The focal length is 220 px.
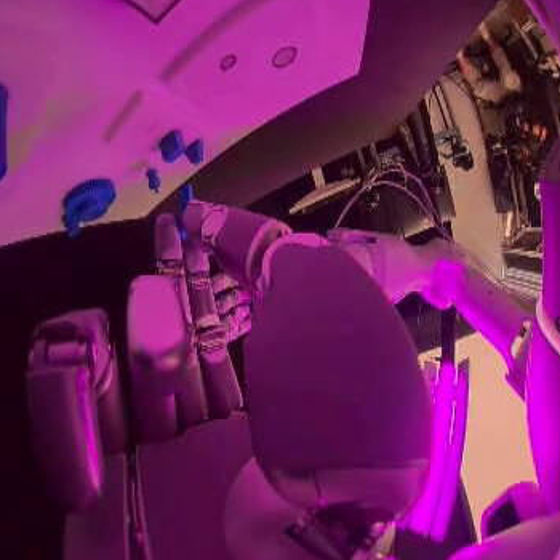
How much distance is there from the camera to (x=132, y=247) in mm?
338

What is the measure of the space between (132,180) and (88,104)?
134 millimetres

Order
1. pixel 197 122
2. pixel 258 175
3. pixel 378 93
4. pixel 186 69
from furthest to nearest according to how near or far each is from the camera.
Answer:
pixel 258 175 → pixel 378 93 → pixel 197 122 → pixel 186 69

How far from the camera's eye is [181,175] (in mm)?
279

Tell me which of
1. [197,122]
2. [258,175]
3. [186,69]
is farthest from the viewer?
[258,175]

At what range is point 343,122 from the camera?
0.371 metres

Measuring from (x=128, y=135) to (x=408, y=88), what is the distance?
0.438 metres

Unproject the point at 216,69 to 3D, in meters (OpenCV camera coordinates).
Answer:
(-0.043, -0.130, 0.130)

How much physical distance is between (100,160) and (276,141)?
27.0 cm

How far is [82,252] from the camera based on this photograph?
233 millimetres

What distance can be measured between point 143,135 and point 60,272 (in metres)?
0.210

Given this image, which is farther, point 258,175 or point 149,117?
point 258,175

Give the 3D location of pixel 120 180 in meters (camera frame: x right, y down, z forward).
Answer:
(-0.181, -0.097, 0.195)

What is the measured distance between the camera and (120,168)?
17.7cm

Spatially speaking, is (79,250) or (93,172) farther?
(79,250)

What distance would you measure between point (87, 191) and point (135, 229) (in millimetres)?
204

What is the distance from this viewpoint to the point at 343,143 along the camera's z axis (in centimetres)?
51.1

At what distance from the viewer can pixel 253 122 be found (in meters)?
0.241

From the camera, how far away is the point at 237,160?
13.43 inches

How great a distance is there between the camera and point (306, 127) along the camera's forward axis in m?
0.332

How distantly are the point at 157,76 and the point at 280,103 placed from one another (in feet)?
0.511

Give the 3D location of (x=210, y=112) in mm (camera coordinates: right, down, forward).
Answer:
(-63, -131, 178)
